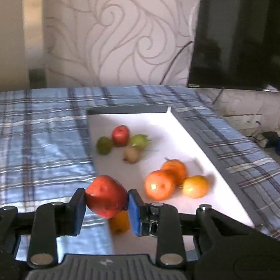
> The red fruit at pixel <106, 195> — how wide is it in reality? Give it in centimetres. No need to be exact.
I'd estimate 3 cm.
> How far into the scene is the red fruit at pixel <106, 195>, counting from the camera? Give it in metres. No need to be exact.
Looks like 0.14 m.
